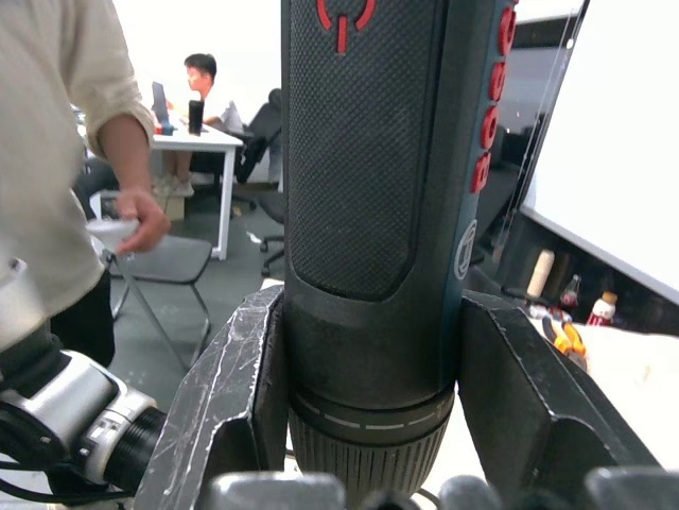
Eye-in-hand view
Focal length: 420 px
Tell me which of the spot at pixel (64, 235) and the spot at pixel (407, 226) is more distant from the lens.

the spot at pixel (64, 235)

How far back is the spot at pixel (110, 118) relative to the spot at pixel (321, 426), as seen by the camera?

~55.8 cm

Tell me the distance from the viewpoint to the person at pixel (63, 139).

~56.7 cm

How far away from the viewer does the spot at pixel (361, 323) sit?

~7.4 cm

